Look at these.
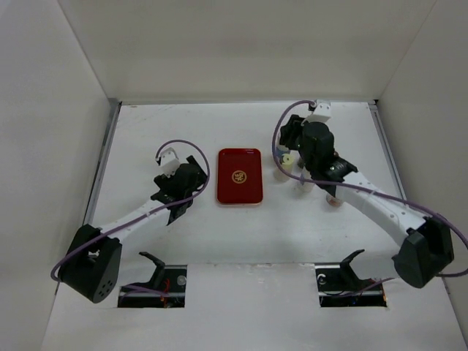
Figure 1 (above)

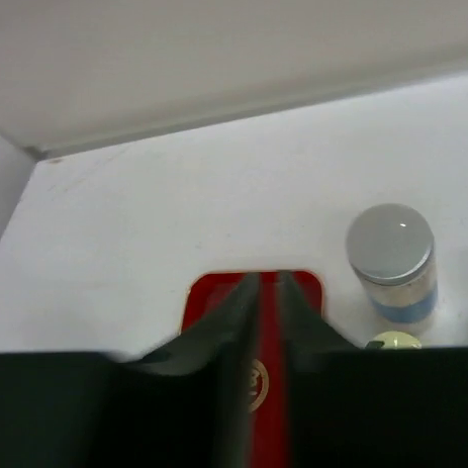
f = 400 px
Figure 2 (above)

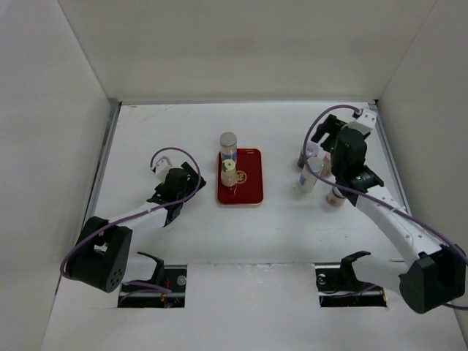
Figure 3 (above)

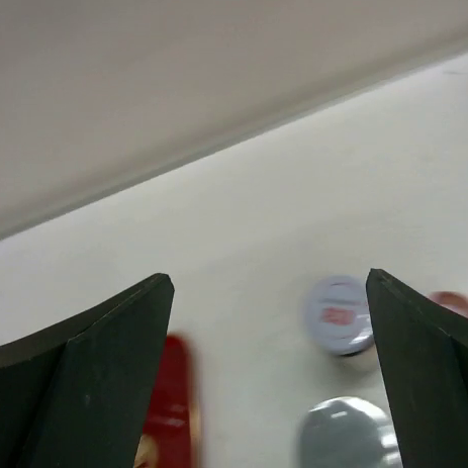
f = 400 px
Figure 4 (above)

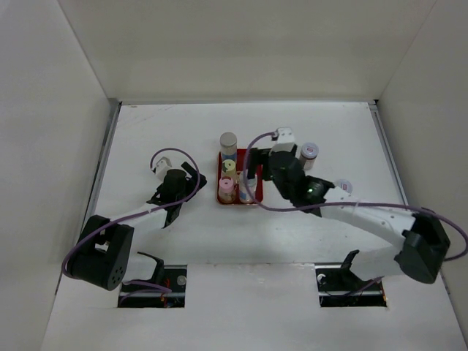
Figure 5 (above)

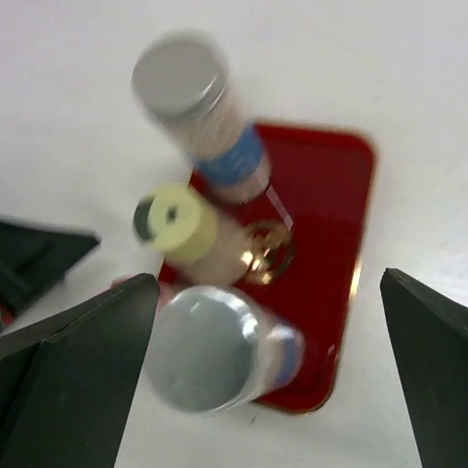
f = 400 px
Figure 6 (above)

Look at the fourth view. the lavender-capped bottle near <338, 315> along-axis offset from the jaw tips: 6.3 cm.
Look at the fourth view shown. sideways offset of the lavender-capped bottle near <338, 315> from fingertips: Right by 4.9 cm.
